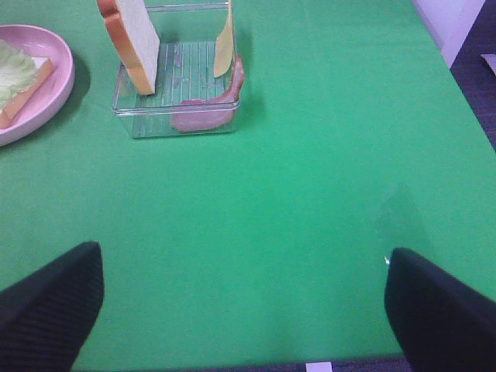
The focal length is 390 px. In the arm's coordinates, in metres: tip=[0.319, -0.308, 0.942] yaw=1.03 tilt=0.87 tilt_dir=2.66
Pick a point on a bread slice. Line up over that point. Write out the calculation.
Bread slice: pixel (129, 27)
Spot straight below the gripper: (261, 343)
Error right in the image ~ -0.131 m
Error up in the image ~ 0.305 m
Image right, in the arm's axes = (cos(yaw), sin(yaw)) = (cos(1.03), sin(1.03)) = (0.515, 0.857)
Image up, in the arm's axes = (-sin(yaw), cos(yaw)) = (-0.857, 0.515)
Move = error right * image right + error up * image up = -0.131 * (0.515, 0.857) + 0.305 * (-0.857, 0.515) = (-0.329, 0.045) m
Goal = tip + move = (0.319, -0.308) + (-0.329, 0.045) = (-0.010, -0.263) m
Distance to move = sqrt((-0.329)**2 + 0.045**2) = 0.332 m
Lined up before moving (within 0.02 m)? 0.332 >= 0.02, so no
